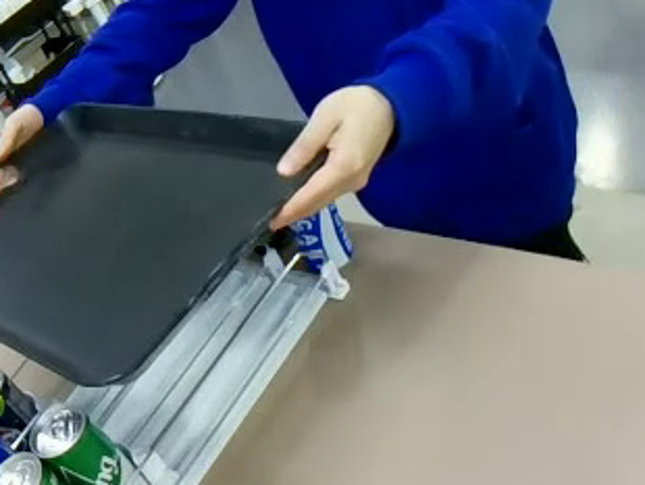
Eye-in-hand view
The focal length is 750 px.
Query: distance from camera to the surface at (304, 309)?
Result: 75.8 cm.
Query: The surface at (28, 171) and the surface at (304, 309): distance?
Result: 33.1 cm.
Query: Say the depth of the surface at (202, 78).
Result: 342.8 cm.
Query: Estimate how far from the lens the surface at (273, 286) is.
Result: 79.6 cm.
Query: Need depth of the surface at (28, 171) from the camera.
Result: 77.0 cm.
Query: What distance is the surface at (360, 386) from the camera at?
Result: 67.2 cm.
